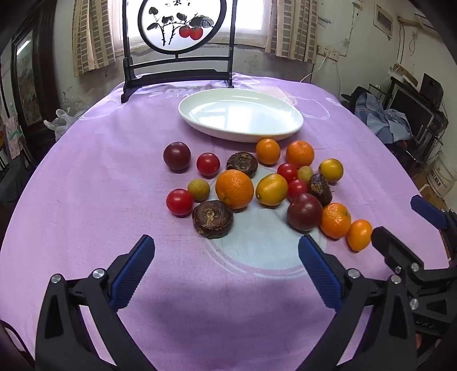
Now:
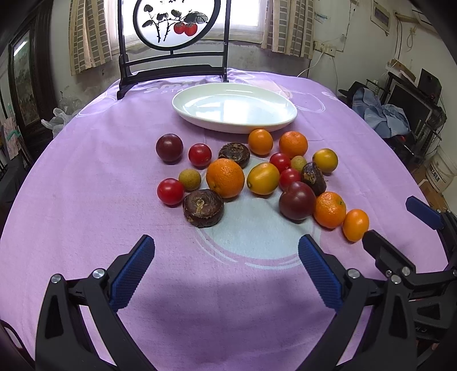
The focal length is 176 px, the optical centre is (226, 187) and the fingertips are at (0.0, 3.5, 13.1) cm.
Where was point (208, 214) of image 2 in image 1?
[218, 226]
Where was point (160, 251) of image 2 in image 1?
[170, 262]
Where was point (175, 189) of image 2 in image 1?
[184, 200]
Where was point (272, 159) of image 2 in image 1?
[279, 169]
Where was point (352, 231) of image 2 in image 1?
[356, 241]
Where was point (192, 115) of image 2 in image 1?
[199, 123]
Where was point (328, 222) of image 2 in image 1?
[334, 232]
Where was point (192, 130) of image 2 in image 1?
[199, 137]
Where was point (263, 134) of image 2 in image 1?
[271, 143]
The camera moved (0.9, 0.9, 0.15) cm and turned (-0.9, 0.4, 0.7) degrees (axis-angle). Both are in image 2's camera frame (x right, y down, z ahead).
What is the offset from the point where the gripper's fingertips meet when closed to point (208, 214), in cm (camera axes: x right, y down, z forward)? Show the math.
Match in image 1: (218, 226)
Lens distortion: small
With the camera's turn undone = (218, 226) rotated by (0.9, -0.4, -0.7) degrees = (217, 223)
Disparity in x = 217 - 208 = 9 px, too small to triangulate
Depth by eye ≈ 16.8 cm
Right of the camera = (x - centre x) × depth / focal length = (208 - 226) × 16.8 / 176 = -1.7 cm
Down from the camera = (y - centre y) × depth / focal length = (214 - 187) × 16.8 / 176 = 2.6 cm
From the fingertips = (right, down, depth) - fingertips = (-1.7, 2.6, 16.8) - (0.0, 3.5, 13.1) = (-1.7, -0.9, 3.7) cm
Between the fingers? no
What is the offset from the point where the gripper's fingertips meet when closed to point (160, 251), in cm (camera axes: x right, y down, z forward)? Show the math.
Match in image 1: (170, 262)
Lens distortion: large, but it mostly cancels out here
With the camera's turn undone = (170, 262) rotated by (0.9, -0.4, -0.7) degrees = (170, 260)
Disparity in x = 170 - 160 = 10 px
Pixels from centre = 170 - 226 = -56 px
Depth = (focal length × move right - pixels from centre × move ahead) / disparity = (176 × 0.9 - (-56) × 0.15) / 10 = (158.4 - (-8.4)) / 10 = 166.8 / 10 = 16.7 cm
Right of the camera ≈ -6.8 cm
Down from the camera ≈ 6.7 cm
From the fingertips = (right, down, depth) - fingertips = (-6.8, 6.7, 16.7) - (0.0, 3.5, 13.1) = (-6.8, 3.2, 3.6) cm
Between the fingers? no
